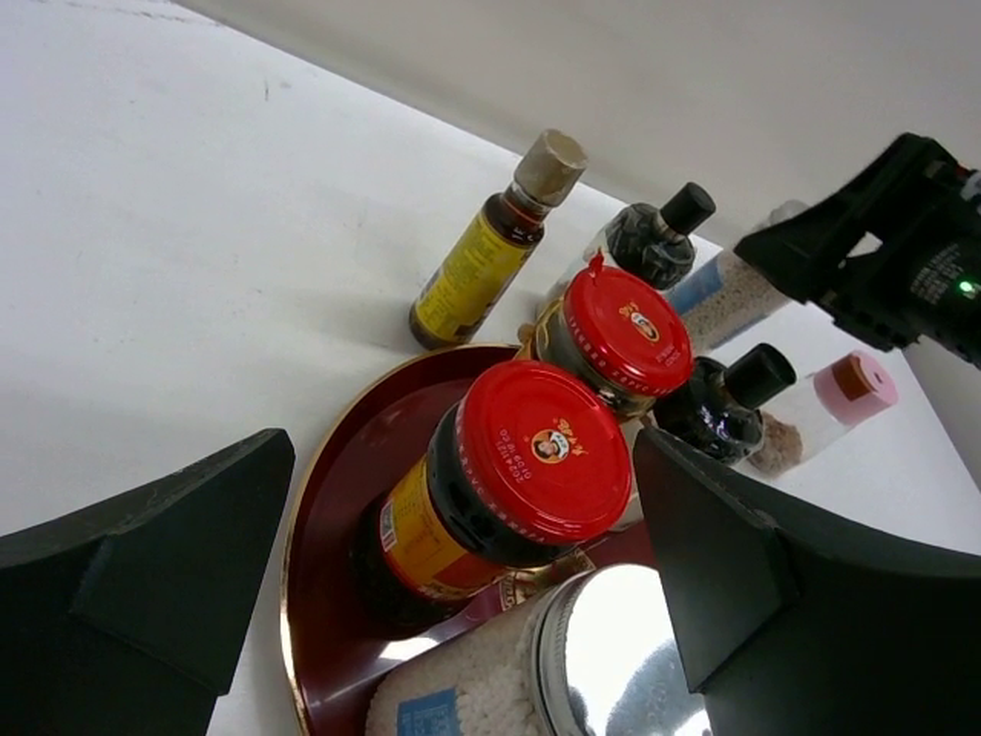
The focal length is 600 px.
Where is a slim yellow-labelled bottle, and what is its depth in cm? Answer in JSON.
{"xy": [506, 230], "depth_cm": 31.0}
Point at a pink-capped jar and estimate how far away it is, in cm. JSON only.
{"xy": [853, 390], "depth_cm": 41.6}
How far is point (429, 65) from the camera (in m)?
0.54
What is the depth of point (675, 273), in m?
0.38
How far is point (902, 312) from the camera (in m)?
0.31
